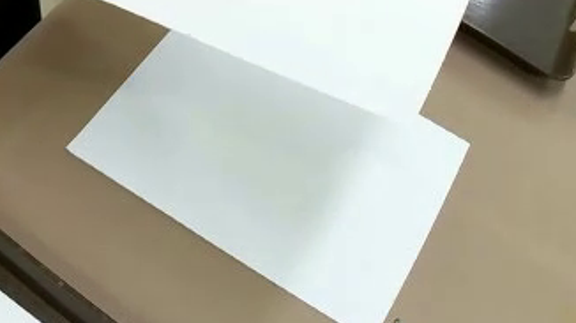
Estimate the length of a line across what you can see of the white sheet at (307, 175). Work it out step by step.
Physical size ≈ 30.0 cm
Endpoints: (135, 70), (421, 244)
Apparent size = √((421 − 135)² + (244 − 70)²) = 335 px
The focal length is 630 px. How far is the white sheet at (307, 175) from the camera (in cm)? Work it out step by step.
Depth = focal length × physical size / apparent size = 630 × 30.0 / 335 = 56.4 cm
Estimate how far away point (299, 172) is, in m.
0.544
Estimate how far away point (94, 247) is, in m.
0.505
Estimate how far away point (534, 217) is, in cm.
53.7
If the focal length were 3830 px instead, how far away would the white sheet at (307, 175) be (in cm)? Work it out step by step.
Depth = focal length × physical size / apparent size = 3830 × 30.0 / 335 = 343.0 cm
